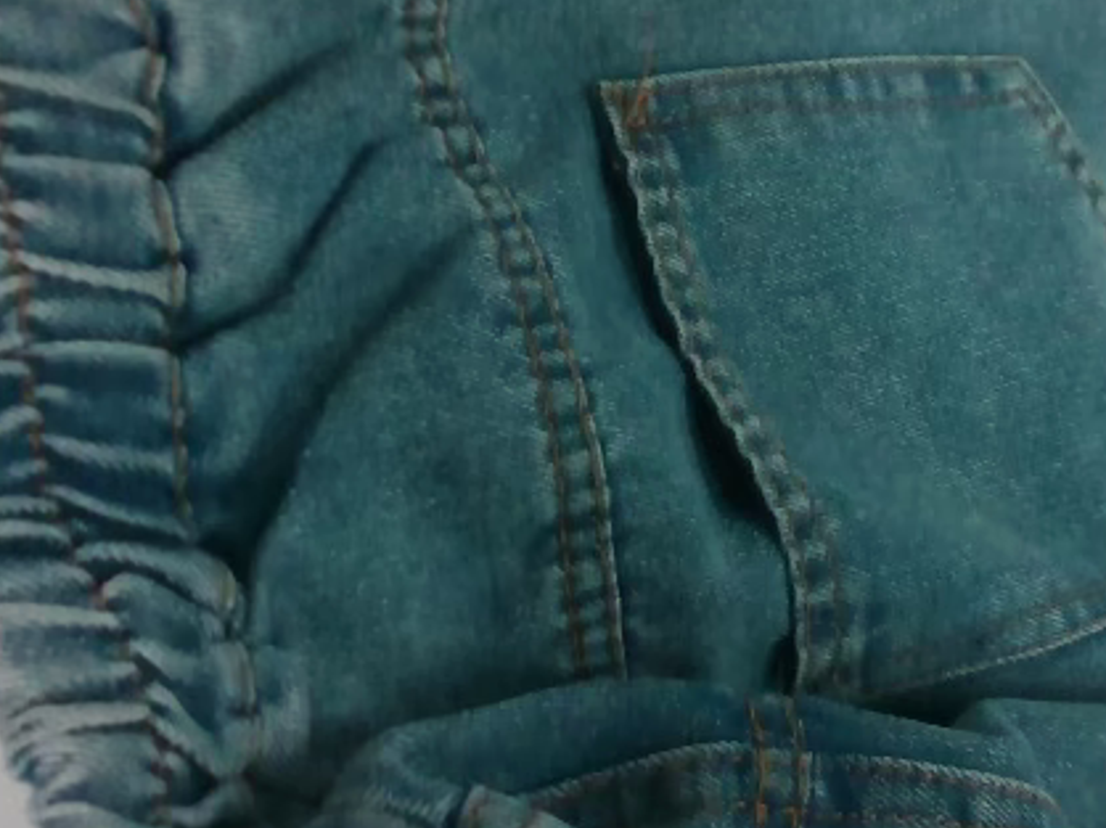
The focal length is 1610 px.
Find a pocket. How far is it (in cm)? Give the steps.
Location: (930, 331)
Edge pixels: (839, 61), (1036, 651)
Size in pixels = √((1036 - 839)² + (651 - 61)²) = 622 px
Real size ≈ 11.5 cm
Depth = focal length · real size / size in pixels = 1610 · 11.5 / 622 = 29.8 cm
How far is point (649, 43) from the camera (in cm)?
27.6
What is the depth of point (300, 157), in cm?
22.6
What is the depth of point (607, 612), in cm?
24.2
